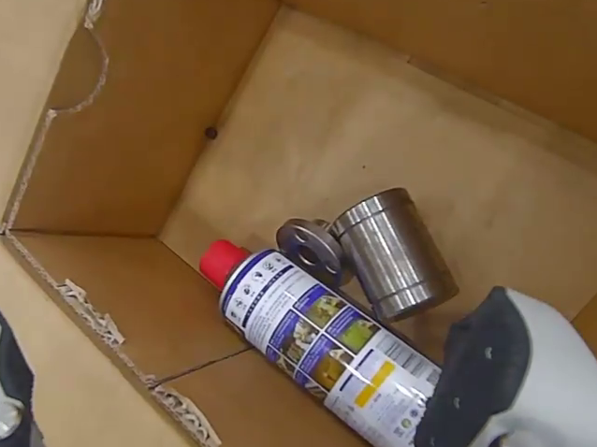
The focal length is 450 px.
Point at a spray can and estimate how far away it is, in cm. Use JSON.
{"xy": [329, 353], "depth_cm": 27.1}
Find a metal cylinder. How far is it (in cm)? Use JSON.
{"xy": [394, 264], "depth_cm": 26.6}
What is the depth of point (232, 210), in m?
0.372
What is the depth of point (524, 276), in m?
0.271
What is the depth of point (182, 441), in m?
0.213
